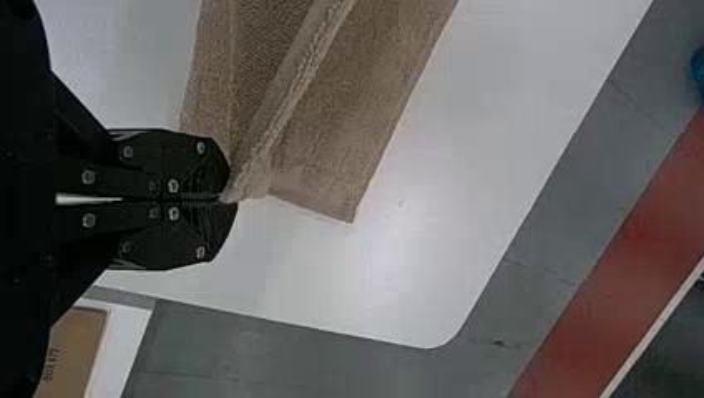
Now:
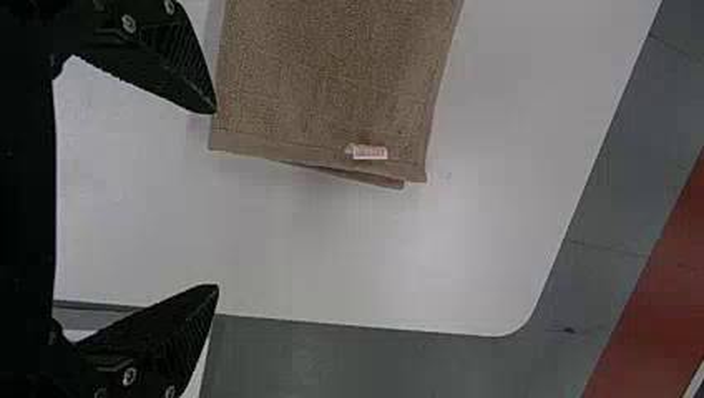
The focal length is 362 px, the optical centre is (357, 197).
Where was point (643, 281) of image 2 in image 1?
[572, 306]
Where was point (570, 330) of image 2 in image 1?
[500, 343]
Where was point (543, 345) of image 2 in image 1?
[475, 355]
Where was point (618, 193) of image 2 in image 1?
[563, 223]
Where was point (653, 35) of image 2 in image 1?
[613, 85]
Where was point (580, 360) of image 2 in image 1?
[506, 372]
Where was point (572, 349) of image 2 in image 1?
[500, 361]
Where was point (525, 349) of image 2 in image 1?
[458, 356]
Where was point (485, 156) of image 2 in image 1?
[429, 197]
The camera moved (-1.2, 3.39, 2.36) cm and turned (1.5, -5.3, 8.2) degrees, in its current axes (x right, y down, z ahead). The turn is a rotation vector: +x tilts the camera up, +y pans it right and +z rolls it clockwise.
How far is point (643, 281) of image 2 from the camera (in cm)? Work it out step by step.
In image 1: (572, 306)
Lens distortion: small
Without the rotation = (572, 306) rotated by (-1.5, 5.3, -8.2) degrees = (637, 287)
Disparity in x = 637 - 643 = -6 px, too small to triangulate
Estimated depth ≈ 172.1 cm
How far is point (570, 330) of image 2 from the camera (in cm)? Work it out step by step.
In image 1: (500, 343)
Lens distortion: small
Without the rotation = (500, 343) rotated by (-1.5, 5.3, -8.2) degrees = (564, 335)
Disparity in x = 564 - 570 = -6 px, too small to triangulate
Estimated depth ≈ 166.8 cm
